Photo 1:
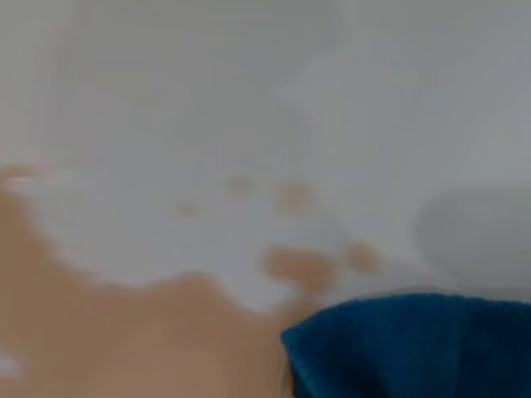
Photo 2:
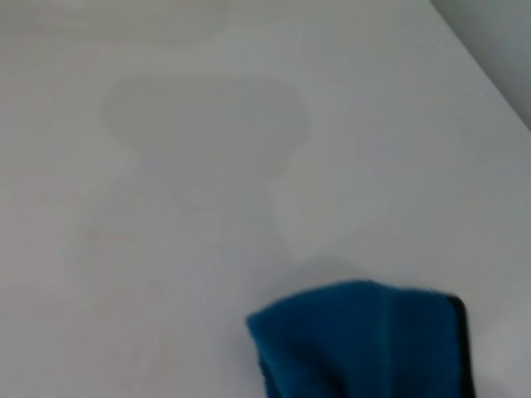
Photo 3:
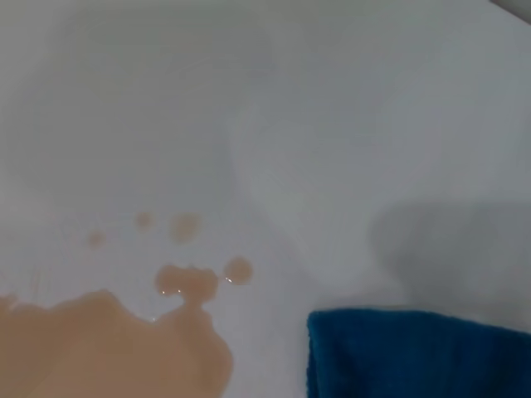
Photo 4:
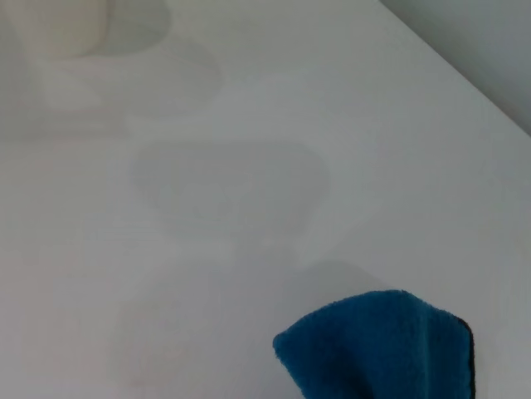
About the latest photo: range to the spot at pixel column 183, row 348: 0.258 m.
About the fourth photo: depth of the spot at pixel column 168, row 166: 0.315 m.
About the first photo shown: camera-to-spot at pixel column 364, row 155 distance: 0.261 m.
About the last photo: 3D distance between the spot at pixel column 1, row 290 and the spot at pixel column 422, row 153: 0.267 m.
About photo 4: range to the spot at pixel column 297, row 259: 0.291 m.
